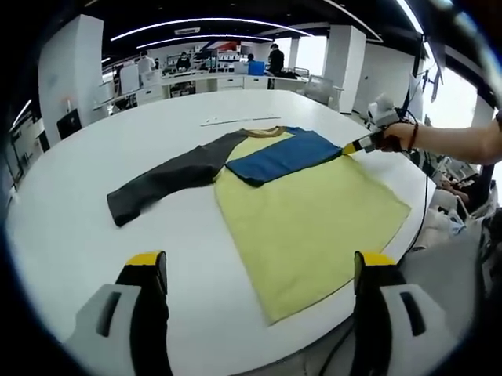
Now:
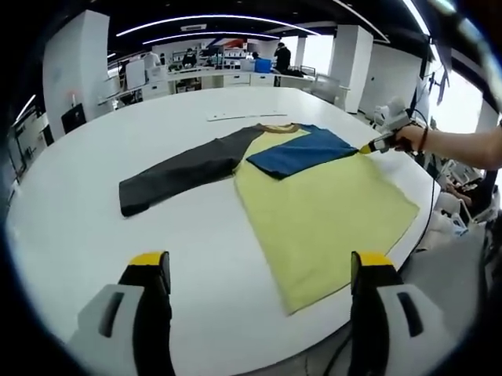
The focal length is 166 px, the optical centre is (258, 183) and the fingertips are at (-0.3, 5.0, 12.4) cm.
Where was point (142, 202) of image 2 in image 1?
[131, 211]
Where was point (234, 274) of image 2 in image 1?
[216, 282]
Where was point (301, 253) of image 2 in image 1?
[283, 259]
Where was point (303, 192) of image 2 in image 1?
[284, 197]
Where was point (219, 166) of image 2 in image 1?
[198, 173]
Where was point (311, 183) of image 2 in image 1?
[293, 188]
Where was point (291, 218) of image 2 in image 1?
[271, 225]
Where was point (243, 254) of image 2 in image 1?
[224, 262]
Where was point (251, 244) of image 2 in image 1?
[231, 252]
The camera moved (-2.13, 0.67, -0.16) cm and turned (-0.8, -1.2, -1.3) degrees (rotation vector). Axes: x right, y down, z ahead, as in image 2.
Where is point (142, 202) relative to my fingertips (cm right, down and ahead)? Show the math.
Same point in image 1: (131, 211)
Lens distortion: too large to triangulate
Depth ≈ 21.9 cm
Right of the camera ≈ -18.8 cm
Down from the camera ≈ 3.1 cm
Offset = (right, down, depth) - fingertips = (-18.8, 3.1, 21.9) - (-0.3, 5.0, 12.4) = (-18.5, -1.9, 9.5) cm
Is that point where the fingertips would close? no
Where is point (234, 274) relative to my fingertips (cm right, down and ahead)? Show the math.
Same point in image 1: (216, 282)
Lens distortion: too large to triangulate
Depth ≈ 16.7 cm
Right of the camera ≈ -2.7 cm
Down from the camera ≈ 10.3 cm
Offset = (right, down, depth) - fingertips = (-2.7, 10.3, 16.7) - (-0.3, 5.0, 12.4) = (-2.4, 5.3, 4.3) cm
Is that point where the fingertips would close? no
